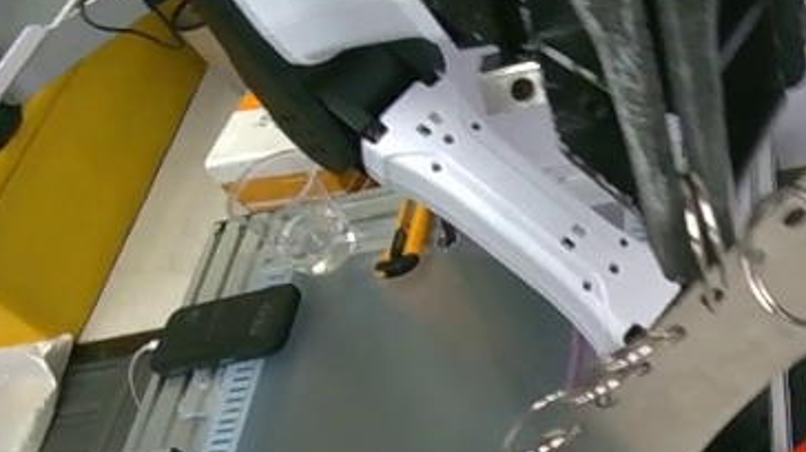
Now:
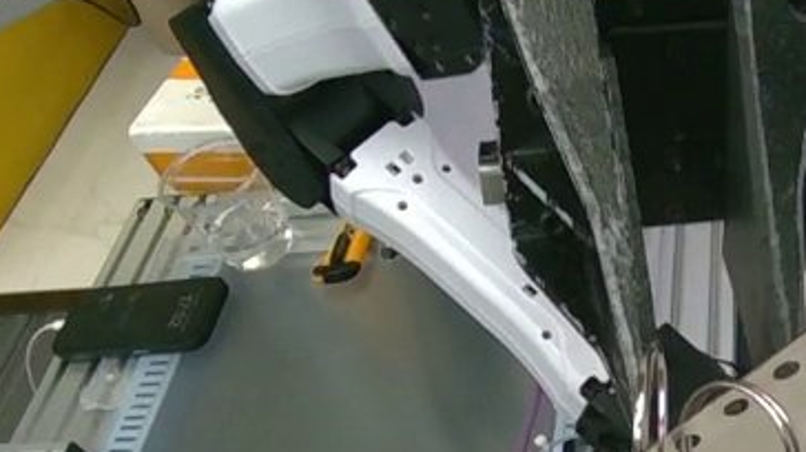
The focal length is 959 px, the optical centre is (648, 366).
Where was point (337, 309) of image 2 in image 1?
[401, 300]
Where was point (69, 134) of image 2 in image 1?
[160, 181]
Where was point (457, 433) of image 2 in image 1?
[520, 403]
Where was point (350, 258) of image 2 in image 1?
[409, 251]
